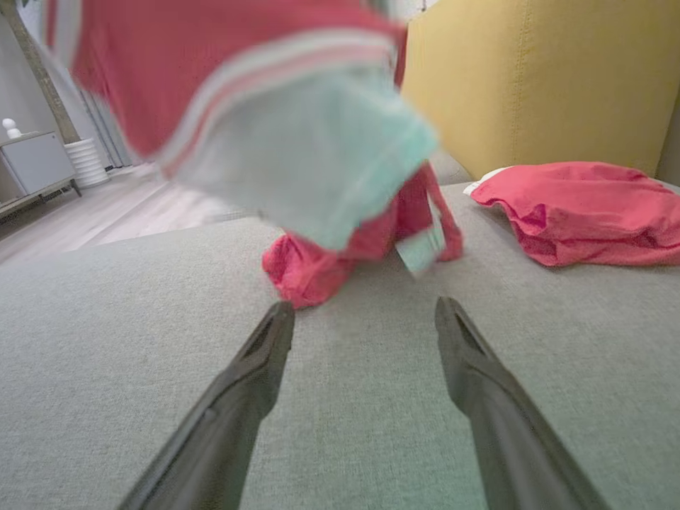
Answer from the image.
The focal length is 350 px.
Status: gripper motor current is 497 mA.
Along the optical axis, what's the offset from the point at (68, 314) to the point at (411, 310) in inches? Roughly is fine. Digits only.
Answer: -3
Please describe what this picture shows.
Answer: The picture shows two dark gripper fingers above a grey fabric surface on which red garments or cloths lie, with a blurred red, white and pale-green cloth in the foreground and a yellow upholstered piece behind.
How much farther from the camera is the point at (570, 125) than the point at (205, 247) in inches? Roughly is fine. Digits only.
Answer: 6
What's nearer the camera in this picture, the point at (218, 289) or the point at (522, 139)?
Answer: point at (218, 289)
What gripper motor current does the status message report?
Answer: The reported gripper motor current is 497 mA.
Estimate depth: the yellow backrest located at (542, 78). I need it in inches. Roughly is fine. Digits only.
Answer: 21
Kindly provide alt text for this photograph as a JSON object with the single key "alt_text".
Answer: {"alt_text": "Gripper fingers facing red cloths on a grey upholstered surface, with a yellow cushioned form in the background"}
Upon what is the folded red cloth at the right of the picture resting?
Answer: The folded red cloth is resting on the grey fabric surface.
